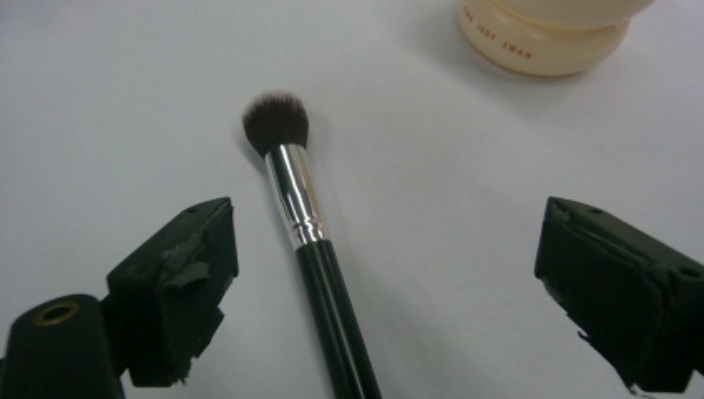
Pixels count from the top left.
Input: Quick one: the spot at column 264, row 231 nearer the lens than the spot at column 610, row 77?
(1) Yes
(2) No
Output: (1)
Input: Estimate, in the real 3D scene, the distance from the brush at pixel column 308, row 241 to the spot at column 339, row 78.
(1) 0.191 m
(2) 0.116 m
Output: (2)
Input: Estimate the camera's range to the brush at pixel column 308, row 241.
(1) 0.306 m
(2) 0.156 m
Output: (2)
